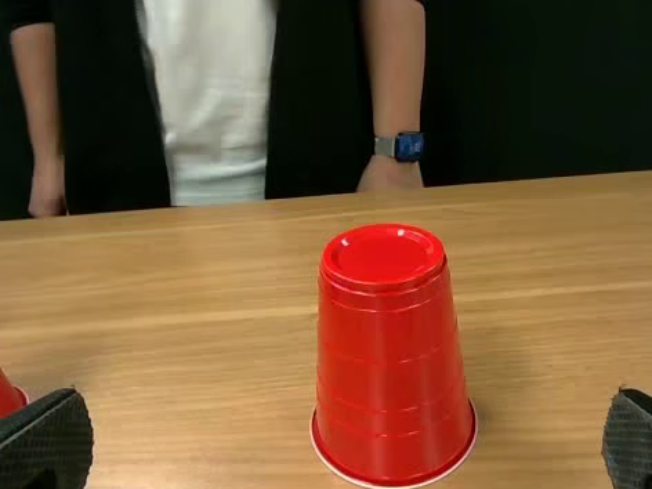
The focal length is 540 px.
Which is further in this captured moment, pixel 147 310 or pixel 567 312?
pixel 147 310

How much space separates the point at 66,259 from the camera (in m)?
0.55

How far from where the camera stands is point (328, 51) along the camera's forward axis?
610 mm

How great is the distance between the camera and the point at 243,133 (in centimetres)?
63.9

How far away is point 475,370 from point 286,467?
5.26 inches

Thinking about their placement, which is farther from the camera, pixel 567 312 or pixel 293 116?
pixel 293 116

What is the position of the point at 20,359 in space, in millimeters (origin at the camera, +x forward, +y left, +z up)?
(411, 229, -87)

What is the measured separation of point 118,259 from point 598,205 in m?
0.49

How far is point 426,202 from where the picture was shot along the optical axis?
58.1 centimetres

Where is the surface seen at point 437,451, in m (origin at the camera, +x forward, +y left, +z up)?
(0.277, -0.057, -0.106)

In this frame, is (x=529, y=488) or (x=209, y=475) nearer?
(x=529, y=488)

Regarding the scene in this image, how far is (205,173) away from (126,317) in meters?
0.27

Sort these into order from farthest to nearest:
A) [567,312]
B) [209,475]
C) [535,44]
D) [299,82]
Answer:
1. [535,44]
2. [299,82]
3. [567,312]
4. [209,475]

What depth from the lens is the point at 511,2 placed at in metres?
0.74

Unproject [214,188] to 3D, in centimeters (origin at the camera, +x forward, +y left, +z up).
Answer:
(67.6, 13.9, 7.1)

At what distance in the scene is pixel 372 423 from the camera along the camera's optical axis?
267 millimetres

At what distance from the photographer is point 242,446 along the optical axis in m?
0.31

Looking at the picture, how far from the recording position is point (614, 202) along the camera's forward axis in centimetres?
53.5

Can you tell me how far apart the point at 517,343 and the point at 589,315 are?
6.3cm

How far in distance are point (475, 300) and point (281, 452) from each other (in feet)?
0.63

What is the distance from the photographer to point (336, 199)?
0.61 m

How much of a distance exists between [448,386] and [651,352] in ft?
0.54

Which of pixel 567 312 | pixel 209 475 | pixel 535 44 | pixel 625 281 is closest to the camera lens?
pixel 209 475
